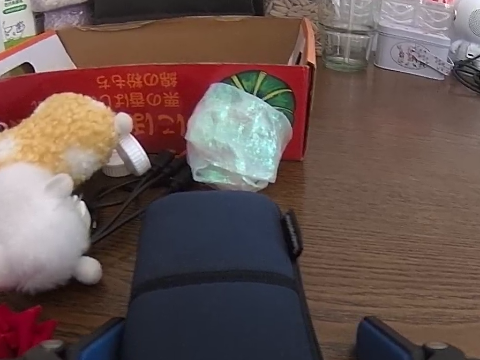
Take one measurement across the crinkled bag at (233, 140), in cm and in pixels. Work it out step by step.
True size ~ 5.7 cm
Opposite edges: (188, 123), (280, 158)
Apparent size = sqrt((280 - 188)**2 + (158 - 123)**2) = 98 px
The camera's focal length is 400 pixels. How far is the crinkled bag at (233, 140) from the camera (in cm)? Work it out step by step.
Depth = focal length * true size / apparent size = 400 * 5.7 / 98 = 23.3 cm
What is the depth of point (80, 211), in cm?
17.3
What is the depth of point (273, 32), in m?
0.425
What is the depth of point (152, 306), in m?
0.139
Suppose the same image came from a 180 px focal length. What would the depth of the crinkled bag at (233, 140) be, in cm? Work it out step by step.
Depth = focal length * true size / apparent size = 180 * 5.7 / 98 = 10.5 cm
